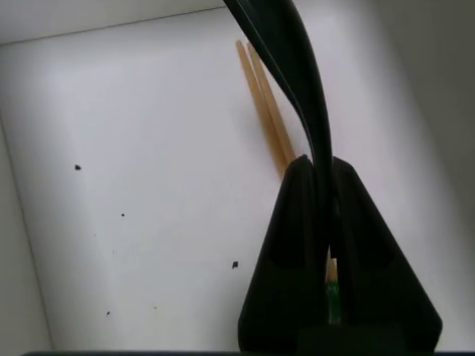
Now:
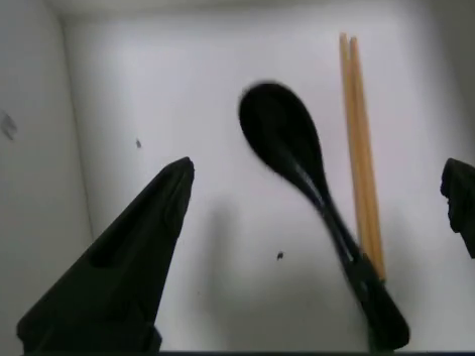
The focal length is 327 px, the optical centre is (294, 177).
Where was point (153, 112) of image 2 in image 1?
[91, 135]
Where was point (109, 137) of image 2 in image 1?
[47, 166]
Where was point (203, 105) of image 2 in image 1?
[142, 123]
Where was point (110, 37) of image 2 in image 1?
[39, 64]
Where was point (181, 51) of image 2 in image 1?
[115, 71]
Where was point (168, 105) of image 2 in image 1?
[107, 127]
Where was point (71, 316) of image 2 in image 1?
on the gripper
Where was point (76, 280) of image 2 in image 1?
on the gripper
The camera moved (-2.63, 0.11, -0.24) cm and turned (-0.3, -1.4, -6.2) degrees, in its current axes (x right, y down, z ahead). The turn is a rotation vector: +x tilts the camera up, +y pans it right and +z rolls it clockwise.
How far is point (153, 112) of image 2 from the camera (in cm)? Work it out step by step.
In image 1: (91, 135)
Lens distortion: small
Corrected for the turn = (91, 135) rotated by (0.3, 1.4, 6.2) degrees = (107, 113)
Shift in x = 107 − 153 = -46 px
Pixels from centre = 107 − 294 = -187 px
Depth = (focal length × move right − pixels from centre × move ahead) ÷ shift = (327 × (-2.63) − (-187) × (-0.24)) ÷ (-46) = (-860.01 − 44.88) ÷ (-46) = -904.89 ÷ (-46) = 19.7 cm
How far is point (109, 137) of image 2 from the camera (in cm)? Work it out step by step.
In image 1: (47, 166)
Lens distortion: small
Corrected for the turn = (47, 166) rotated by (0.3, 1.4, 6.2) degrees = (62, 139)
Shift in x = 62 − 109 = -47 px
Pixels from centre = 62 − 294 = -232 px
Depth = (focal length × move right − pixels from centre × move ahead) ÷ shift = (327 × (-2.63) − (-232) × (-0.24)) ÷ (-47) = (-860.01 − 55.68) ÷ (-47) = -915.69 ÷ (-47) = 19.5 cm
